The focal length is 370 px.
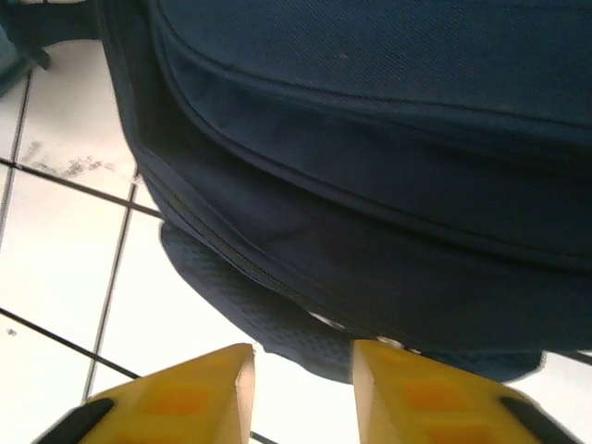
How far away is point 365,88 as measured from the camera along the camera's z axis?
109 millimetres

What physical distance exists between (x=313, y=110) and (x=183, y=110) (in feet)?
0.197

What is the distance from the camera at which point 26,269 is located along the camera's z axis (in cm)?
24.2

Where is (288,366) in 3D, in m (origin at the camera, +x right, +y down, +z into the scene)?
(-0.004, 0.074, 0.191)

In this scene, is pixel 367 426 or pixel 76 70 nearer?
pixel 367 426

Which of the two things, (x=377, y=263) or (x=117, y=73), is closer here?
(x=377, y=263)

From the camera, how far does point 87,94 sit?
0.740 feet

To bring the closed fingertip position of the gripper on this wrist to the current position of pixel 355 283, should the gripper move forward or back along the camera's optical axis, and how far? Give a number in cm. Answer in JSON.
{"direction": "forward", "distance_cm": 2.8}

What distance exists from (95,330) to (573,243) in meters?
0.246

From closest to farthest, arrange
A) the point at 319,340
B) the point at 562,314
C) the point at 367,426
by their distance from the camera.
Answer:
the point at 367,426 < the point at 562,314 < the point at 319,340

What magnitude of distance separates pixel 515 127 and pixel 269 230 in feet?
0.263

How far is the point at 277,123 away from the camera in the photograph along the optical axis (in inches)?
5.46

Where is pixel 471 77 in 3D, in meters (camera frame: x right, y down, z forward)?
(0.047, -0.040, 0.097)

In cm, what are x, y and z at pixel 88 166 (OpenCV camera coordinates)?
(-12.9, -3.7, 22.6)

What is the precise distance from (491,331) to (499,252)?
2.4 cm

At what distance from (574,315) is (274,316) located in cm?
9.6

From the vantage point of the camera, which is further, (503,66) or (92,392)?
(92,392)

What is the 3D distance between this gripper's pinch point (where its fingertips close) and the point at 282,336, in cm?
4.7

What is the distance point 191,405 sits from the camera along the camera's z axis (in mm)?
69

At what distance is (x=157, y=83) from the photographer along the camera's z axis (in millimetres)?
155

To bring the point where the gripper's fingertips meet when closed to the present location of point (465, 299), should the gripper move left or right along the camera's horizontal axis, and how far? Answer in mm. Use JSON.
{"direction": "right", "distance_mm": 50}

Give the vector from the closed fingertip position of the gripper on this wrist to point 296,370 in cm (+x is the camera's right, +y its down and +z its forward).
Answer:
(-0.2, 4.1, 9.6)

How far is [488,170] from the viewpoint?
10.9 cm

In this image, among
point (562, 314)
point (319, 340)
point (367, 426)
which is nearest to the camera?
point (367, 426)

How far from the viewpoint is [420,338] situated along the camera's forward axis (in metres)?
0.114

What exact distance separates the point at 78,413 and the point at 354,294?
0.083 metres

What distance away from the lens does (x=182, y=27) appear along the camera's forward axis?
0.448 ft
